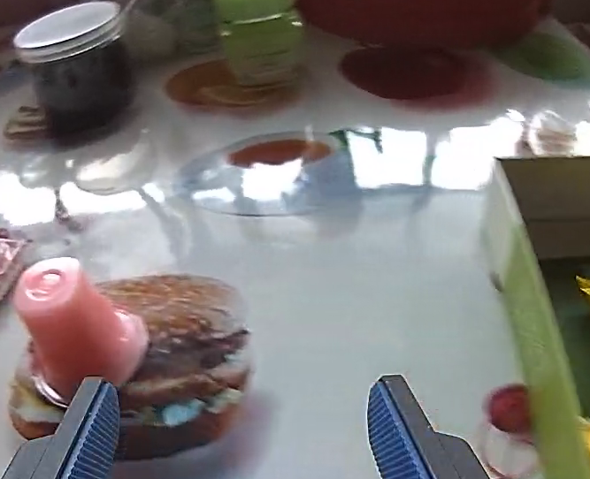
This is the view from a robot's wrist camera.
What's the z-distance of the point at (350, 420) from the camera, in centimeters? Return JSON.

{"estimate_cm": 16.9}

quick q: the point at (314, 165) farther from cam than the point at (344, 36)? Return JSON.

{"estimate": false}

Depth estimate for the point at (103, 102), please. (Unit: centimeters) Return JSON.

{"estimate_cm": 31.4}

